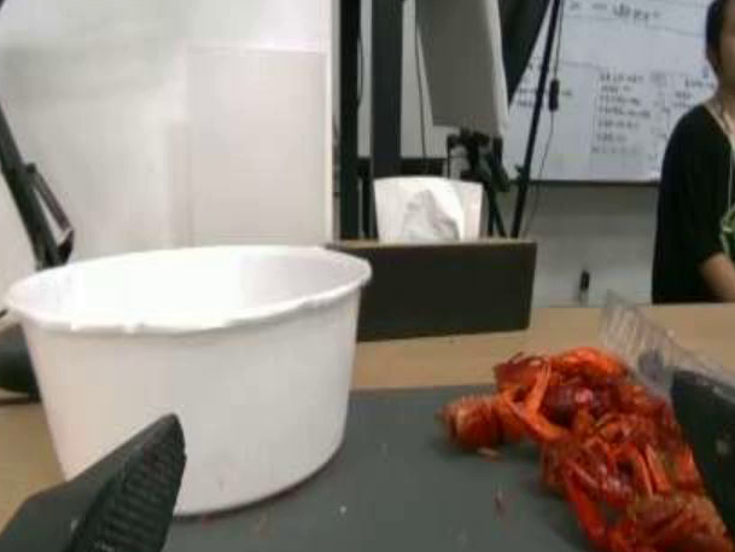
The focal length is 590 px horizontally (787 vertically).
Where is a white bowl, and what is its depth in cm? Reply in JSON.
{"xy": [232, 340], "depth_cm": 30.3}
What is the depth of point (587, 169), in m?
2.544
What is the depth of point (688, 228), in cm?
187.6
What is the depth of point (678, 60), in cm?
250.3
